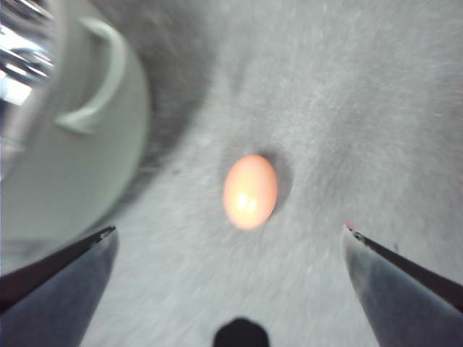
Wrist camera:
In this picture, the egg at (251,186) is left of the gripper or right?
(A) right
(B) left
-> A
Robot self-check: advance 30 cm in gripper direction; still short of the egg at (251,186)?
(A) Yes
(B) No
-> B
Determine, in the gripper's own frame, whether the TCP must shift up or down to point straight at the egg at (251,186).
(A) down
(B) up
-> A
